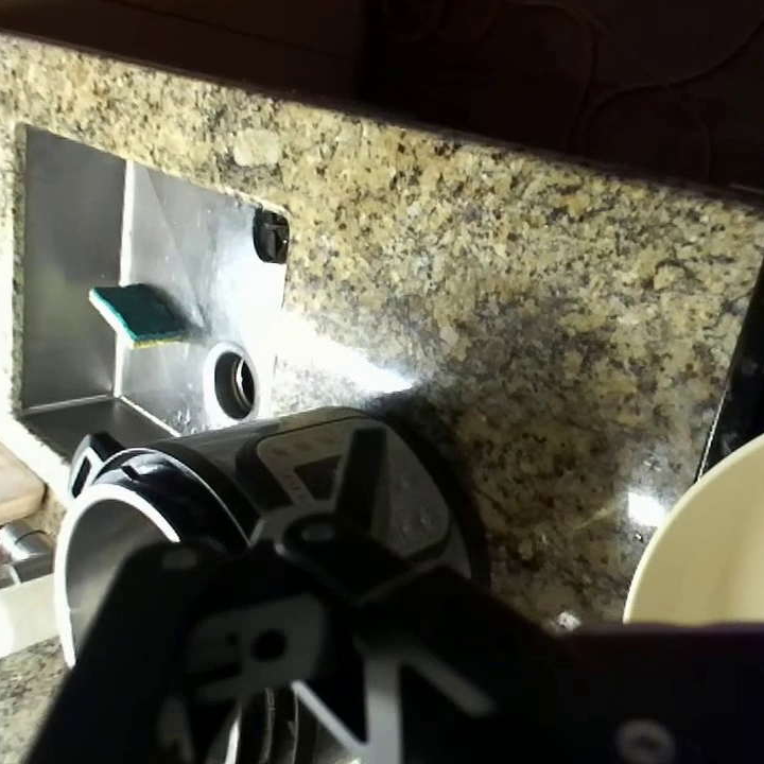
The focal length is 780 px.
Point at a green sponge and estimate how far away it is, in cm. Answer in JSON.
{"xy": [141, 312], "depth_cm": 103.3}
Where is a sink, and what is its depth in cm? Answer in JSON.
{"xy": [178, 244], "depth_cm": 102.1}
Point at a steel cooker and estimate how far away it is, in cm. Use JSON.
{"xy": [284, 468], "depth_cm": 44.5}
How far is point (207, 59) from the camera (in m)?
1.334
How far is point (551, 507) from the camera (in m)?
0.520
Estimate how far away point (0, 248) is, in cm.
100.4
